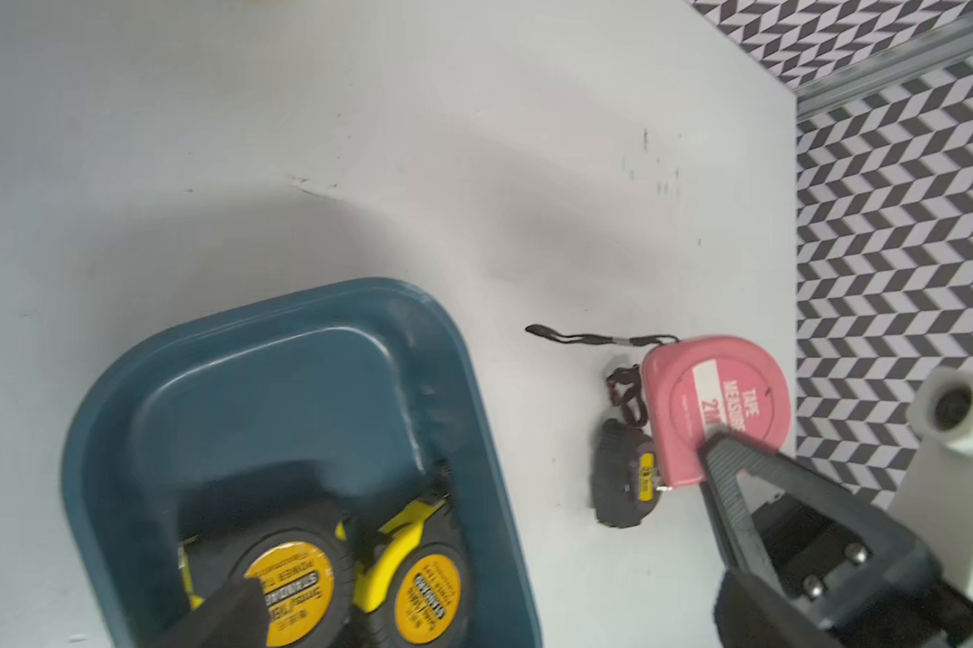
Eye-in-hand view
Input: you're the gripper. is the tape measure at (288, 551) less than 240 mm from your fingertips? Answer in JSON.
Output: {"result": true}
